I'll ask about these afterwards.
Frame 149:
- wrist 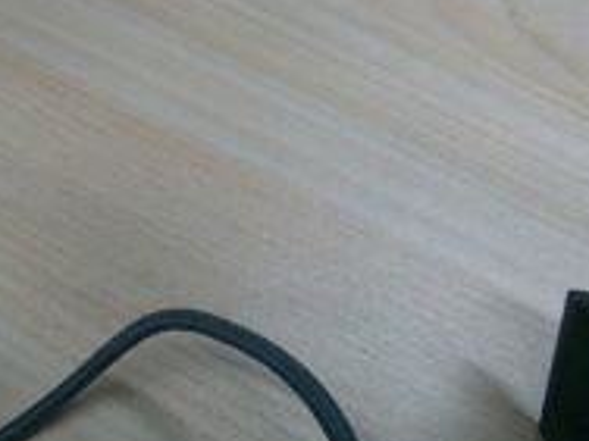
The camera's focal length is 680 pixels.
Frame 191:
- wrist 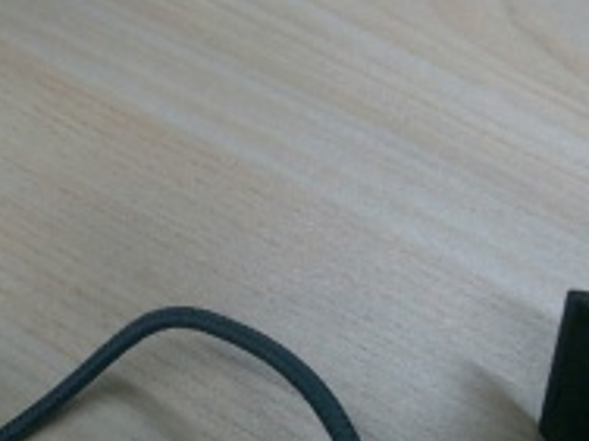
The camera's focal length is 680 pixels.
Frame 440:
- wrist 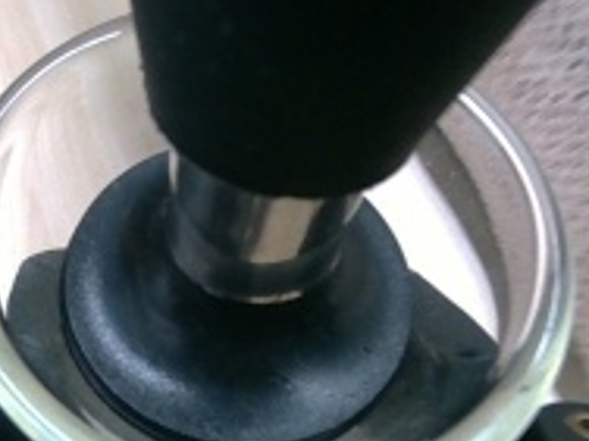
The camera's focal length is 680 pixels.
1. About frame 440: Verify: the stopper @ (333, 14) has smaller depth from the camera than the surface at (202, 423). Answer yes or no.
Yes.
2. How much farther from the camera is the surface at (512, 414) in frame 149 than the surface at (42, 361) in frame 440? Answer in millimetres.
37 mm.
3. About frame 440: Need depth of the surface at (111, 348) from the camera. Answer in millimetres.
70 mm.
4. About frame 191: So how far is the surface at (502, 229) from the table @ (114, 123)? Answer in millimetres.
70 mm.
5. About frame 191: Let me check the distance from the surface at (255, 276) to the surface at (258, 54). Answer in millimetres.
48 mm.
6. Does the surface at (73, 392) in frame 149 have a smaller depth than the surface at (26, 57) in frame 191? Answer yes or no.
Yes.
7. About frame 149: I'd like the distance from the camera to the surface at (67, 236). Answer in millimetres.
108 mm.
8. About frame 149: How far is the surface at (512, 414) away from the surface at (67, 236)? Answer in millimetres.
74 mm.
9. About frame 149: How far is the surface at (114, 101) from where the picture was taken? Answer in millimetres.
124 mm.
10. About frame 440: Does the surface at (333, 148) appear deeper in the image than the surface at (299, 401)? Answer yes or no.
No.
